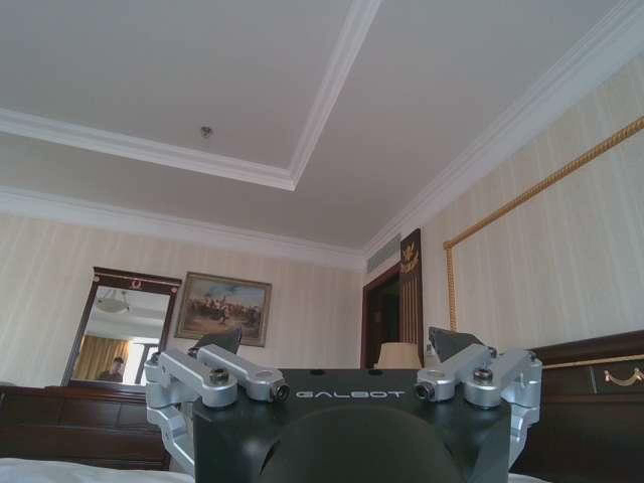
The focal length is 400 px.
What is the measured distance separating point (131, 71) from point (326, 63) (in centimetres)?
114.2

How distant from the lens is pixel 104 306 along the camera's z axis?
130.39 inches

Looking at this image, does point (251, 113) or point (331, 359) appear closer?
point (251, 113)

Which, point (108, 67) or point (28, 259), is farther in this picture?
point (28, 259)

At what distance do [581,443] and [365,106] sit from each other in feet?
6.152

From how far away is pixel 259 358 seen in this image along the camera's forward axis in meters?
3.533

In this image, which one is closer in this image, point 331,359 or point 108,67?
point 108,67

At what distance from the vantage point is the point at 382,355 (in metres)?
2.553

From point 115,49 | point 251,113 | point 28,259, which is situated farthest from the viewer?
point 28,259

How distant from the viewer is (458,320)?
7.889ft

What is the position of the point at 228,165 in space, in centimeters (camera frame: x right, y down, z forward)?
(-68.2, -60.5, 304.0)

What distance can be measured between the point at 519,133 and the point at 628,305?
1113 millimetres

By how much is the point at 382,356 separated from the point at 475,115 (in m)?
1.584

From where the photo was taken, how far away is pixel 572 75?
186.0 centimetres

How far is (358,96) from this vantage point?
86.46 inches

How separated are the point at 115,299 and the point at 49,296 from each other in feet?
1.693

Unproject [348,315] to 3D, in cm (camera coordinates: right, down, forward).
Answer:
(31.2, 71.4, 393.4)

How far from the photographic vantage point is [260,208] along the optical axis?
3.487 m

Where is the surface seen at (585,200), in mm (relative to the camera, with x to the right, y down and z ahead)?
(1150, -185, 1679)

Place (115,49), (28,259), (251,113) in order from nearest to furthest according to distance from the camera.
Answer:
(115,49), (251,113), (28,259)

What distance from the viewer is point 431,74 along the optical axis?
79.77 inches

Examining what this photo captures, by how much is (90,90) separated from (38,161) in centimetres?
97.5

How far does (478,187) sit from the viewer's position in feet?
8.000
